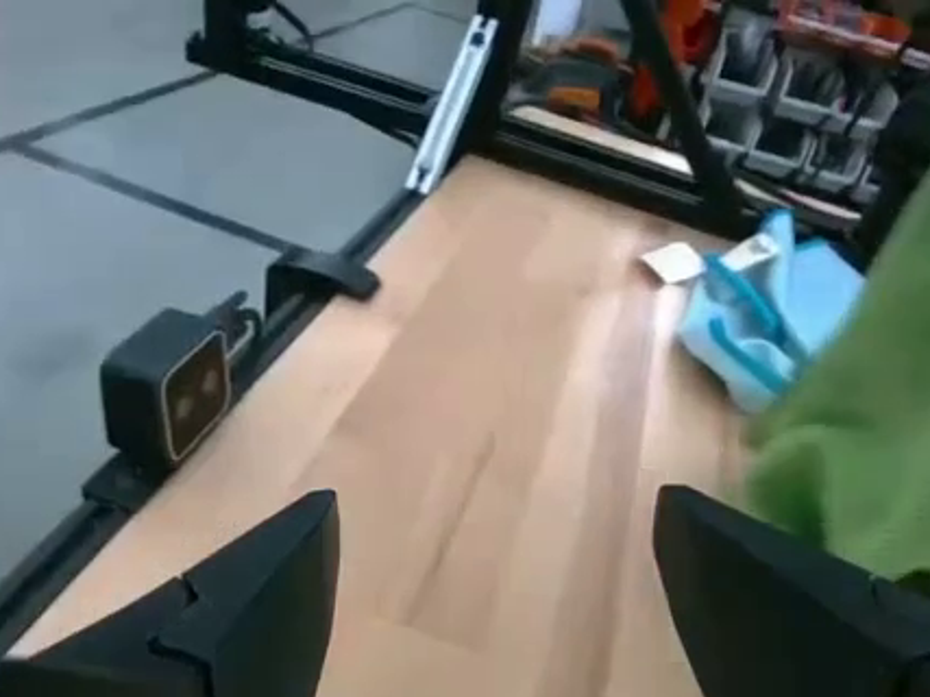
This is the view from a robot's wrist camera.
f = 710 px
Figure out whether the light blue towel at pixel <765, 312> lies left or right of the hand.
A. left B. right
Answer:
B
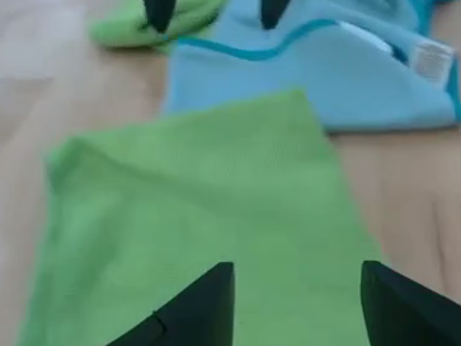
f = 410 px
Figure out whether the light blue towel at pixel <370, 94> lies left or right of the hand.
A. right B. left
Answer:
A
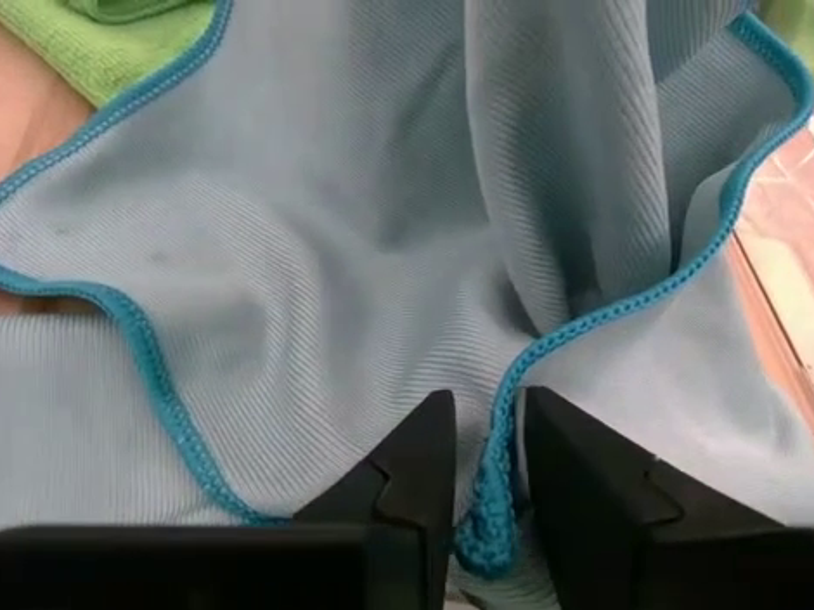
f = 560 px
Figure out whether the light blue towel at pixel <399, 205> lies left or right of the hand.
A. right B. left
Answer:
B
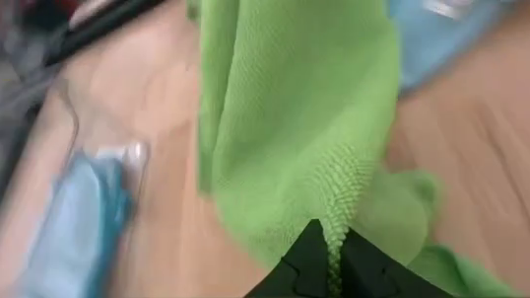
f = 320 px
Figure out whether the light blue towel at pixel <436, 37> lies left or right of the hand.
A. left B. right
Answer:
B
